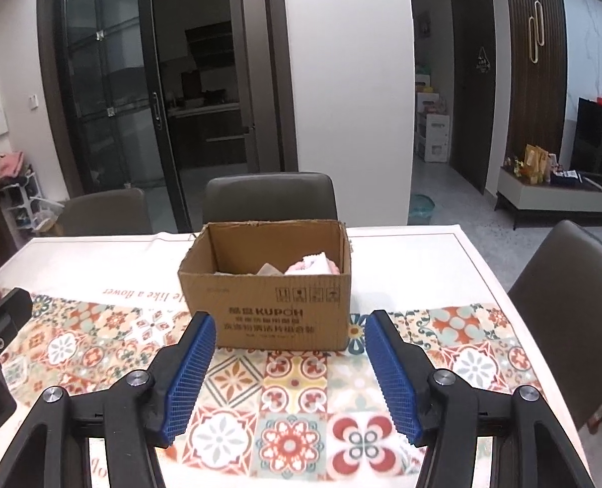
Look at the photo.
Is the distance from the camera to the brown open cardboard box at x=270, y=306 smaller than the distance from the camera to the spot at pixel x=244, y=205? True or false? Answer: True.
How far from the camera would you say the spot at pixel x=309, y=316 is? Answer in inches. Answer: 16.0
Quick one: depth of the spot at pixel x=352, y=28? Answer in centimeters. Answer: 113.6
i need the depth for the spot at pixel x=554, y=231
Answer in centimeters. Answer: 51.4
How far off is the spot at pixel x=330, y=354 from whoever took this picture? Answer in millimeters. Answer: 448
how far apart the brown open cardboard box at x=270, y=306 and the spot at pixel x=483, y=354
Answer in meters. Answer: 0.341
